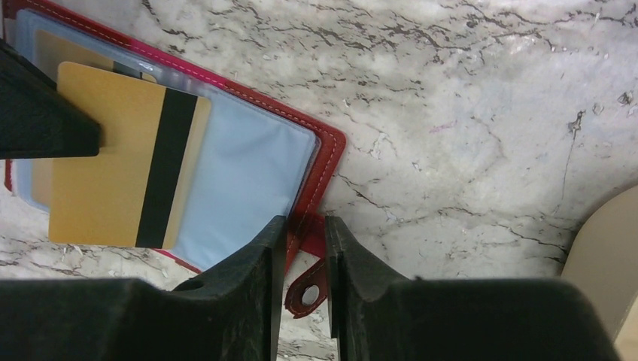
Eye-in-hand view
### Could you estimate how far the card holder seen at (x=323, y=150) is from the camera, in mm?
about 144 millimetres

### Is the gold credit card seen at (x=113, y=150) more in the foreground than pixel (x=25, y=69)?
no

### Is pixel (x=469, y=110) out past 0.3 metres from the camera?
no

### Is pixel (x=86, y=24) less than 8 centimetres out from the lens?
no

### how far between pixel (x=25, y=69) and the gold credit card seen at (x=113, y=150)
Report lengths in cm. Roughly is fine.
about 4 centimetres

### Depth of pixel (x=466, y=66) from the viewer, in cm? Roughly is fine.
about 12 centimetres

